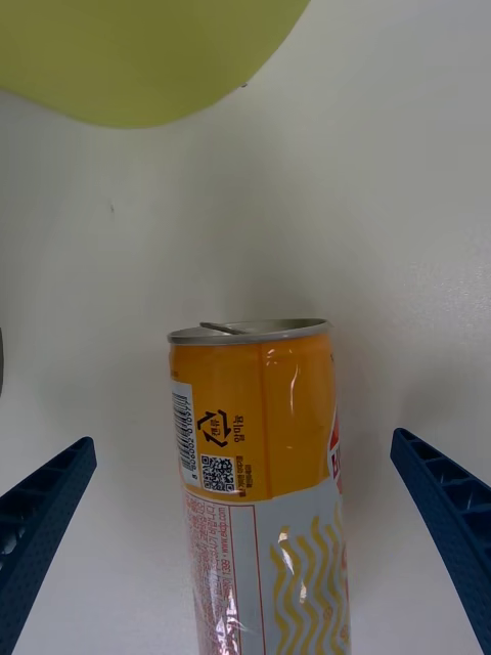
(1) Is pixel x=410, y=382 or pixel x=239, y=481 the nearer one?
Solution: The closer one is pixel x=239, y=481.
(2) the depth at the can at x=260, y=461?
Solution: Around 107 mm.
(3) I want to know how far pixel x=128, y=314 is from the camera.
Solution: Depth: 174 mm.
